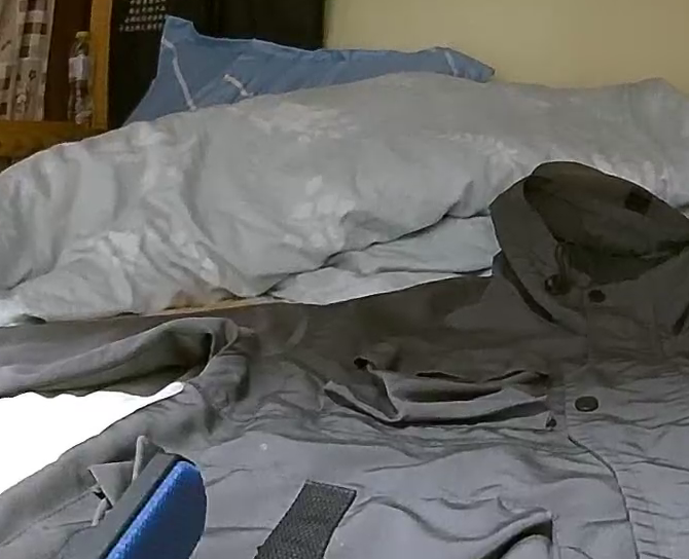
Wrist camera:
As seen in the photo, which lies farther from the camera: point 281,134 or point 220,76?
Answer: point 220,76
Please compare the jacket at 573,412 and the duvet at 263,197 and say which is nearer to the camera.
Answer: jacket
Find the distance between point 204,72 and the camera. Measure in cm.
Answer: 114.9
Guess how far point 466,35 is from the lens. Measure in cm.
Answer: 109.7
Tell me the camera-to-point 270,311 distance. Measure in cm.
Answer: 55.1
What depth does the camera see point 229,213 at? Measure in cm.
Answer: 72.4
